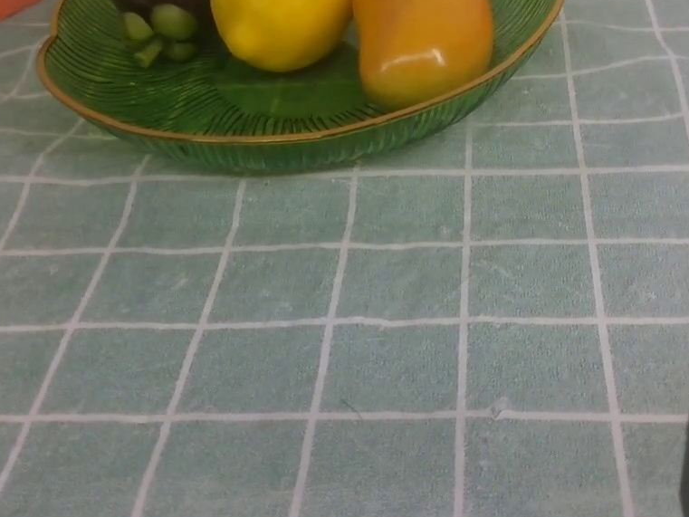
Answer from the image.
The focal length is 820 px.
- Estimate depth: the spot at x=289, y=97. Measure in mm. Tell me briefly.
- About 406 millimetres from the camera.
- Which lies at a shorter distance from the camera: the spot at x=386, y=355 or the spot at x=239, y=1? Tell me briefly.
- Closer: the spot at x=386, y=355
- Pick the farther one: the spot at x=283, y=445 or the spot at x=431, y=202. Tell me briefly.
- Looks like the spot at x=431, y=202.
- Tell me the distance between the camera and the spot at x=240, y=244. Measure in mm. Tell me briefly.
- About 335 millimetres from the camera.
